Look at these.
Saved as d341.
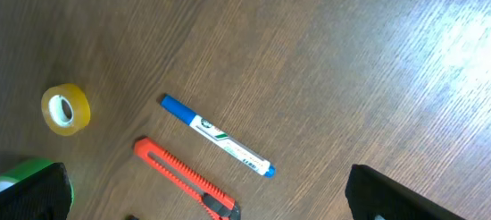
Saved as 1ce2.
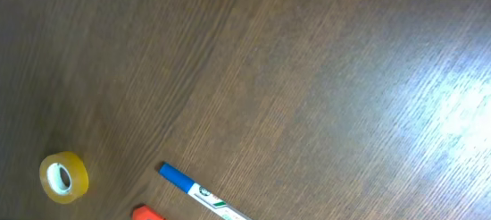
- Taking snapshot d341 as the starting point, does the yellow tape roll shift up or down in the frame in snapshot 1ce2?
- Down
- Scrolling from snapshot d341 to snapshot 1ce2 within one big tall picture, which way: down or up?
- Up
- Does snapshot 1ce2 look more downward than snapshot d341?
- No
